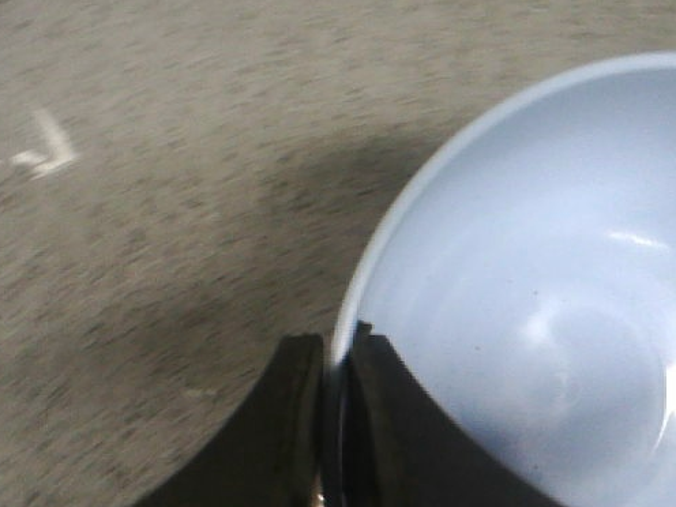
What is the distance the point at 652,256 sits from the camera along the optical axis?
0.166m

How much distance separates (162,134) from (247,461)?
0.668ft

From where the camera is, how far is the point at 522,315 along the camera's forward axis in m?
0.166

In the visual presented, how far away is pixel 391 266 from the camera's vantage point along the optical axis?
0.478 ft

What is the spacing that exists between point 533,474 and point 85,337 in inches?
6.28

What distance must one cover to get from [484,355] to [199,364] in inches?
4.65

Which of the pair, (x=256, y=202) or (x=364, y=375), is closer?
(x=364, y=375)

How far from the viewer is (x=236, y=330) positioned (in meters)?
0.249

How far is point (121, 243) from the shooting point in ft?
0.821

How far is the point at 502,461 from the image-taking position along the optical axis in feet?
0.545

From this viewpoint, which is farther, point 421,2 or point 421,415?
point 421,2

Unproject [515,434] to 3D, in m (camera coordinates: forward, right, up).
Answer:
(0.167, 0.043, -0.044)

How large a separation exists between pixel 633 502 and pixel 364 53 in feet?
0.627

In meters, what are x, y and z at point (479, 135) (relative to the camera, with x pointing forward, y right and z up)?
(0.131, 0.028, 0.023)

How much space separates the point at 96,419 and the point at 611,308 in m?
0.173

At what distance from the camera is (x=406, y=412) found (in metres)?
0.092

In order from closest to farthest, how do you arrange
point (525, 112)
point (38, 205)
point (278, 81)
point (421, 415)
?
point (421, 415) → point (525, 112) → point (38, 205) → point (278, 81)

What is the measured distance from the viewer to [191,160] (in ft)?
0.851

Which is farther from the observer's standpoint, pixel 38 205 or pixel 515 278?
pixel 38 205

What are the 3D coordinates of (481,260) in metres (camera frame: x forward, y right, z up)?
(0.161, 0.035, -0.002)

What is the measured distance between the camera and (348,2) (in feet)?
0.921

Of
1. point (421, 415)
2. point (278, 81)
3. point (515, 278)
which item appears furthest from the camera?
point (278, 81)

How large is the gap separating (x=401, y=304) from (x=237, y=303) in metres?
0.110
